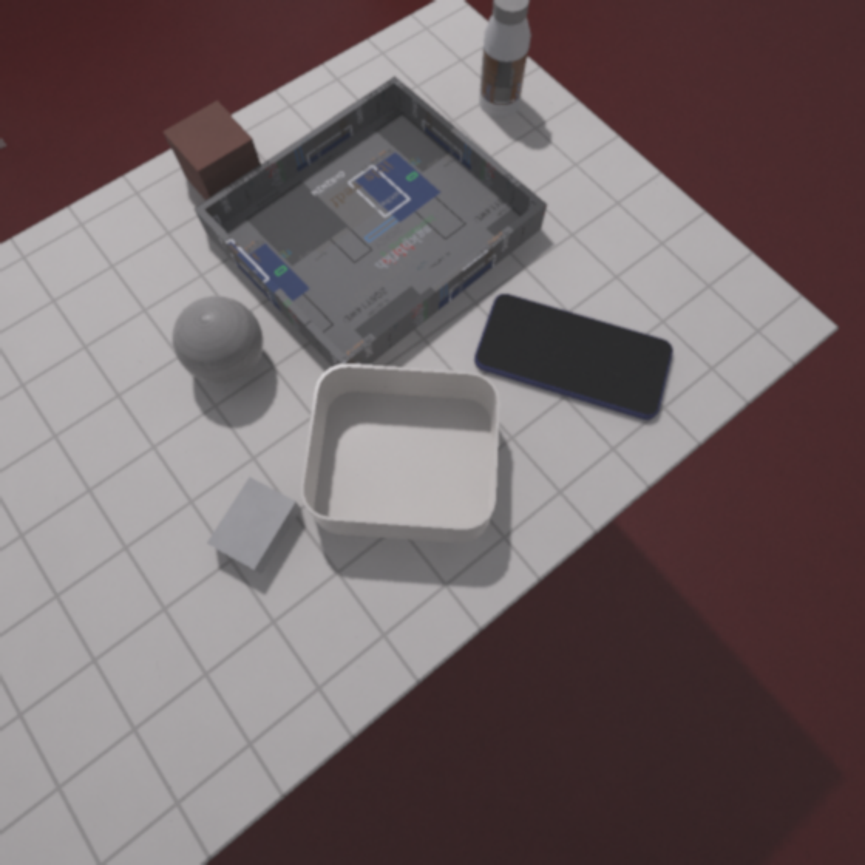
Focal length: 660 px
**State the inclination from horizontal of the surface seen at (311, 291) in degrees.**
0°

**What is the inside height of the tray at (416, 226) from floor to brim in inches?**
1in

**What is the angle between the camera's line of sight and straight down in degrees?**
21°

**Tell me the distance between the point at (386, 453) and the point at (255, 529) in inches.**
5in

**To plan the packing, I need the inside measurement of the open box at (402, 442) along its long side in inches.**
5in

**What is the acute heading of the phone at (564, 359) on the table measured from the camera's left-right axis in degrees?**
19°

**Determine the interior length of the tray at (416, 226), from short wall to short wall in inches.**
9in

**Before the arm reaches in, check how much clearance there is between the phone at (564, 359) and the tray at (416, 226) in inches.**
1in

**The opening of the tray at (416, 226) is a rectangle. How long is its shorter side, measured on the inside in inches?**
8in

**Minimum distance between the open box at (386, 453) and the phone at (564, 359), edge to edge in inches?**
1in

